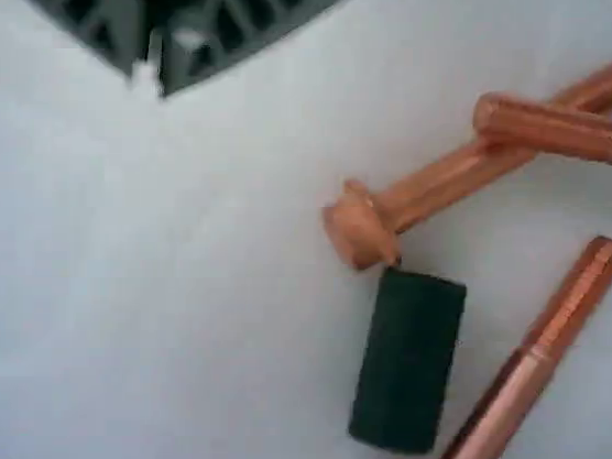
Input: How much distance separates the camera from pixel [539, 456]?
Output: The camera is 21.6 centimetres from pixel [539, 456].
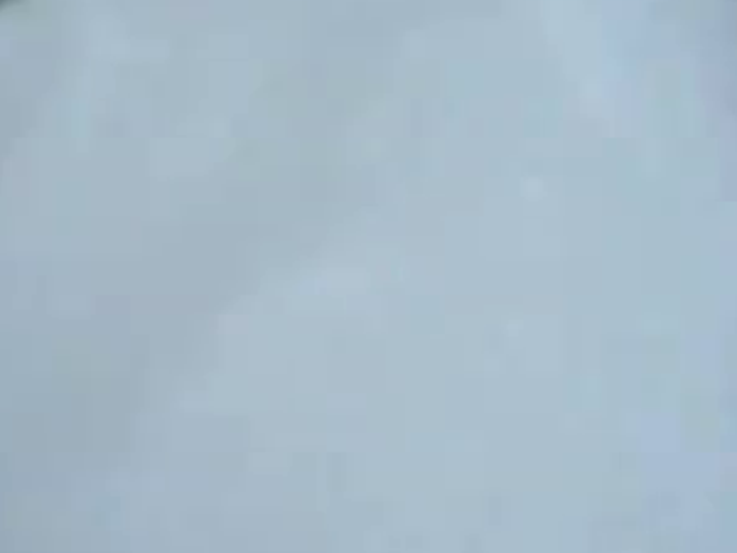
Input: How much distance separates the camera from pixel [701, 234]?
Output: The camera is 17.2 centimetres from pixel [701, 234].
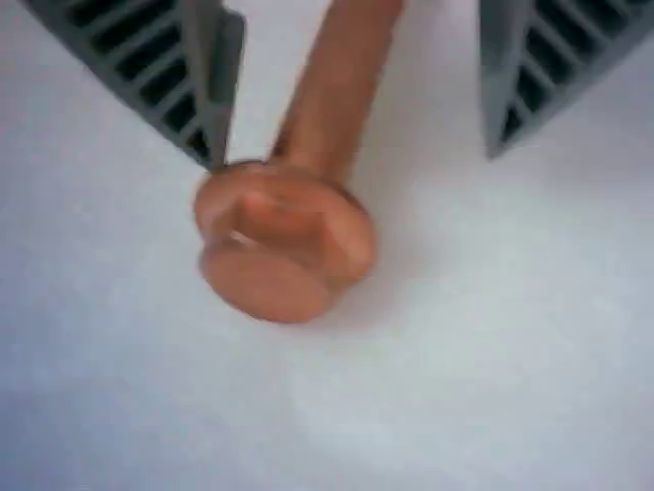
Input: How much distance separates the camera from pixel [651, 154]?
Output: The camera is 14.1 centimetres from pixel [651, 154].
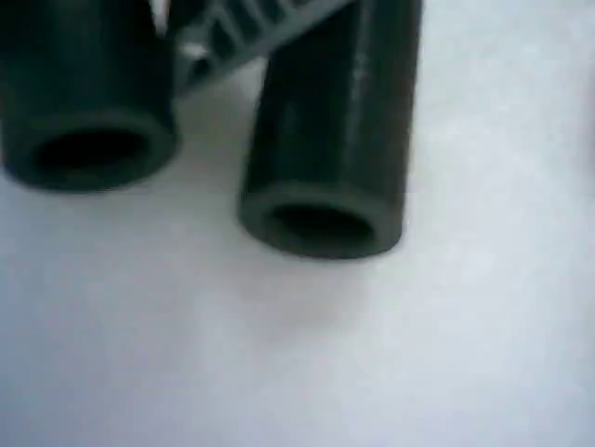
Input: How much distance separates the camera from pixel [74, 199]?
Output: The camera is 11.3 centimetres from pixel [74, 199].
